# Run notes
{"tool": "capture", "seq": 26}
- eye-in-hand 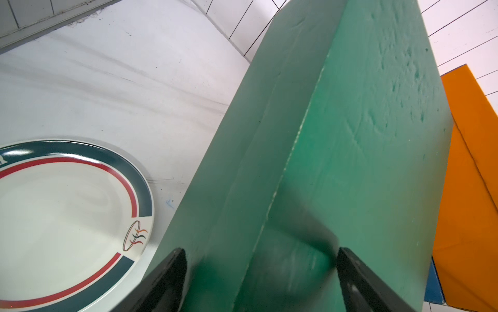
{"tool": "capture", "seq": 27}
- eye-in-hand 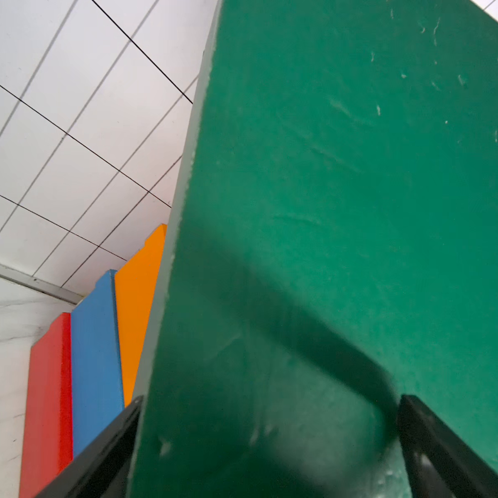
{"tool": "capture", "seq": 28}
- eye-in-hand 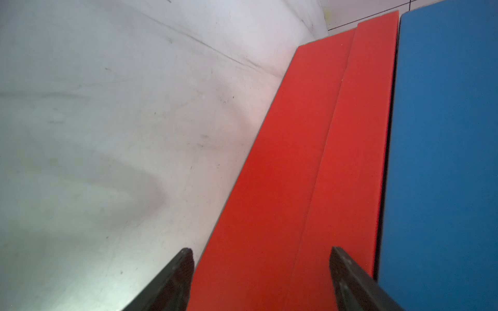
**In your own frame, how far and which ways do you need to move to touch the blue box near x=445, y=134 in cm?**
12 cm to the right, then 5 cm up, then 4 cm forward

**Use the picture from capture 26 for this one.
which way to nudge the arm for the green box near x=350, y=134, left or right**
Right

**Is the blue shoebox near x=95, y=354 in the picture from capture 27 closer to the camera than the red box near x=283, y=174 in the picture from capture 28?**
No

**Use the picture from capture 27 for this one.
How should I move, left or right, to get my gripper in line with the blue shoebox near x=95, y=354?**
Left

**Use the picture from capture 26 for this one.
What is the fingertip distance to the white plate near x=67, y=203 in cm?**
Roughly 25 cm

